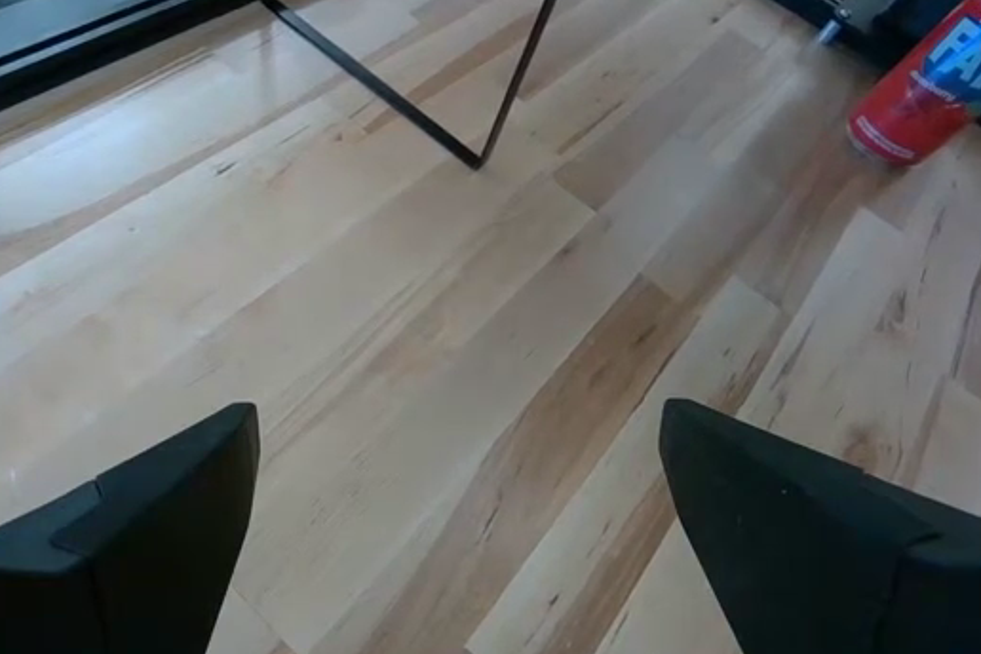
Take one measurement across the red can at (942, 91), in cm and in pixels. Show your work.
True size ~ 6.3 cm
Endpoints: (907, 55), (970, 120)
Size in the image = sqrt((970 - 907)**2 + (120 - 55)**2) = 91 px
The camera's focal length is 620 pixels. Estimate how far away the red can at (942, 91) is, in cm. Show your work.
Distance = focal length * true size / size in the image = 620 * 6.3 / 91 = 42.9 cm
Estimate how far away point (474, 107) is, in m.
0.418
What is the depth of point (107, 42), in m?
0.377
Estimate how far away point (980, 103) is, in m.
0.422
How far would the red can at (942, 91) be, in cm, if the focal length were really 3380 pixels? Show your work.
Distance = focal length * true size / size in the image = 3380 * 6.3 / 91 = 234.0 cm
